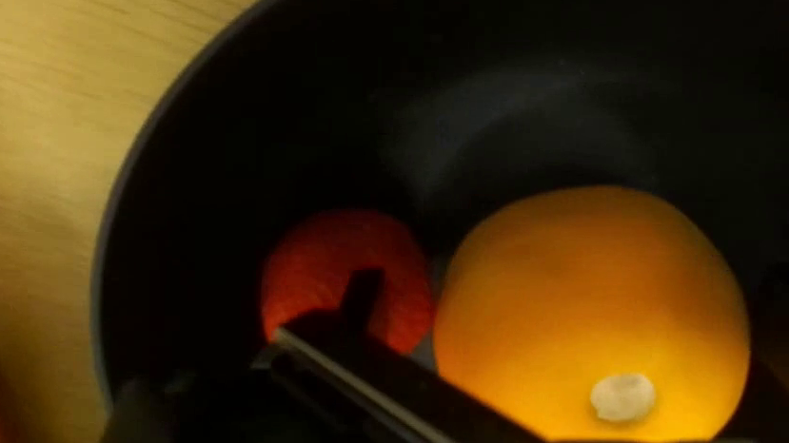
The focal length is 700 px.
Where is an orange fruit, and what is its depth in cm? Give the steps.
Location: (593, 298)
Endpoints: (437, 309), (746, 318)
Size in pixels = sqrt((746 - 437)^2 + (318 - 309)^2) = 309 px
Physical size: about 6.7 cm
Distance = focal length * physical size / size in pixels = 700 * 6.7 / 309 = 15.2 cm
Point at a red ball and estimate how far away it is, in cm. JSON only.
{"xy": [344, 241], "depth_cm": 16.1}
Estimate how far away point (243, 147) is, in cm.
15.3
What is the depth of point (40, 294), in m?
0.207
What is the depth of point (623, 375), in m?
0.136
